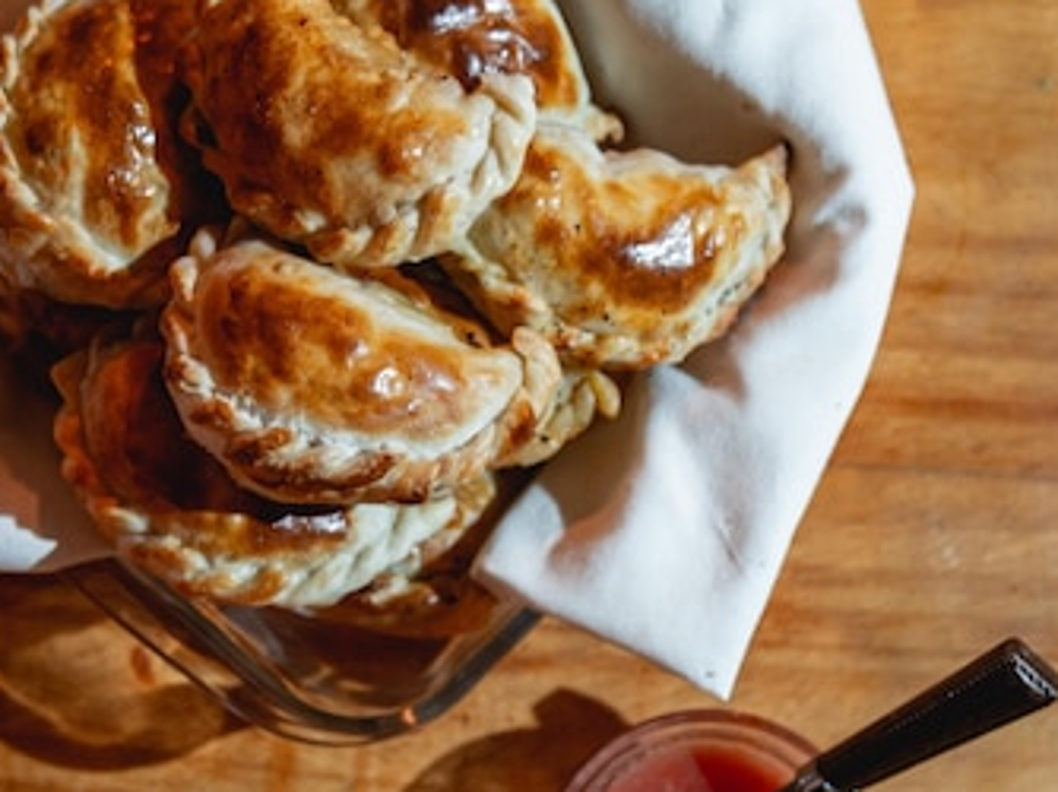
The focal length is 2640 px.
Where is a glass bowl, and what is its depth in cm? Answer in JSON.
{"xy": [305, 660], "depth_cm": 72.3}
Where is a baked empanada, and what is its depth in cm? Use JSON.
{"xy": [207, 505], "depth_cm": 64.9}
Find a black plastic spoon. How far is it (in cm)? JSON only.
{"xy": [923, 727], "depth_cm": 64.8}
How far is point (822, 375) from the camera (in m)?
0.69
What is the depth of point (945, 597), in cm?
77.8
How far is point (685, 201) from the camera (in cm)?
65.9
